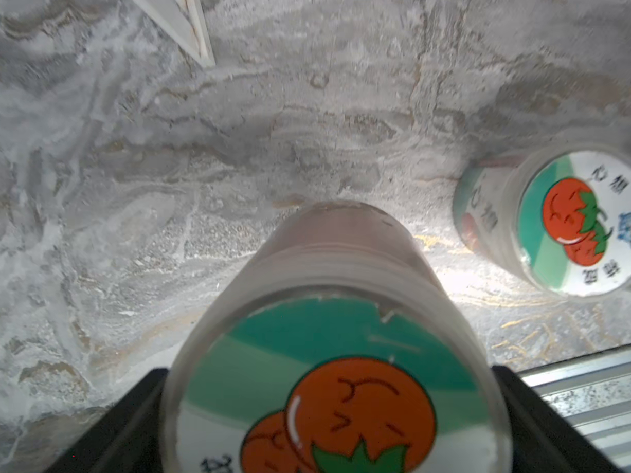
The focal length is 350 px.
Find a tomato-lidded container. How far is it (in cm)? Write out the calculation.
Pixel: (336, 407)
Edges: (175, 361), (486, 361)
Apparent size = 486 − 175 = 311 px
True size ≈ 7.3 cm
Distance from the camera = focal length × true size / apparent size = 350 × 7.3 / 311 = 8.2 cm
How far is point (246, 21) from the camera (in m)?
0.261
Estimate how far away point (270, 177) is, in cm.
26.7
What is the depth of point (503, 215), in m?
0.199
